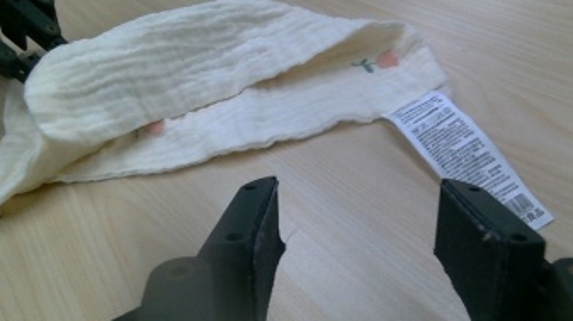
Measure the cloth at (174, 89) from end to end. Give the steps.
Actual span: about 26.7 cm
Endpoints: (5, 132), (414, 29)
Apparent span = sqrt((414 - 5)^2 + (132 - 29)^2) = 422 px
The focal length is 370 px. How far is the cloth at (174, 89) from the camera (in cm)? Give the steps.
Distance = focal length * actual span / apparent span = 370 * 26.7 / 422 = 23.4 cm
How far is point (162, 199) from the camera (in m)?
0.190
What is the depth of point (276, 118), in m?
0.214
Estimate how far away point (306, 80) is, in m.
0.231
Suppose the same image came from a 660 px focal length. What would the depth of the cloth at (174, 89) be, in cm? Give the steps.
Distance = focal length * actual span / apparent span = 660 * 26.7 / 422 = 41.8 cm
